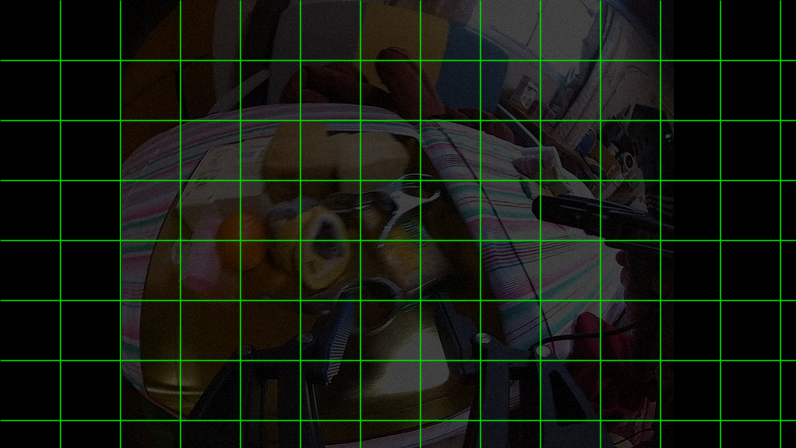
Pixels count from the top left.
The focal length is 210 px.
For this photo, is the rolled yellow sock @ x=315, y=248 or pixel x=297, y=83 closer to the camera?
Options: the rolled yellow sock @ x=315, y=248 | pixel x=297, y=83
the rolled yellow sock @ x=315, y=248
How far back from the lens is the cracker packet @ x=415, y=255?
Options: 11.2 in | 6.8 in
6.8 in
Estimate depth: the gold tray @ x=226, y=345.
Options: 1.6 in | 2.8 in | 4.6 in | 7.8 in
4.6 in
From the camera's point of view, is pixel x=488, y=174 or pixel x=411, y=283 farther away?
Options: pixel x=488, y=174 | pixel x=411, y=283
pixel x=488, y=174
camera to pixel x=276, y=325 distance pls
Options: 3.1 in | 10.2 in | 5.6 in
5.6 in
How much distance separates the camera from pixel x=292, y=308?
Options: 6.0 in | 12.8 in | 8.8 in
6.0 in
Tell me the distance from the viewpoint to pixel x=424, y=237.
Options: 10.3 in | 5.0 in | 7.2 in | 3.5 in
7.2 in
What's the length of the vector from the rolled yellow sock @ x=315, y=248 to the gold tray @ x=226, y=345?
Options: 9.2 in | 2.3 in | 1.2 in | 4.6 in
4.6 in
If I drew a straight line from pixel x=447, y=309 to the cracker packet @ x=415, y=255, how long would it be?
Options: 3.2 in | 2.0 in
3.2 in
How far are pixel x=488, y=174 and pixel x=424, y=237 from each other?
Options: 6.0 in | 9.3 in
9.3 in
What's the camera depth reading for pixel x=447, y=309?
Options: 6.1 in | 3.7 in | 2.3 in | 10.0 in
3.7 in
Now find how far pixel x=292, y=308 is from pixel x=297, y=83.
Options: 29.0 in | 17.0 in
17.0 in
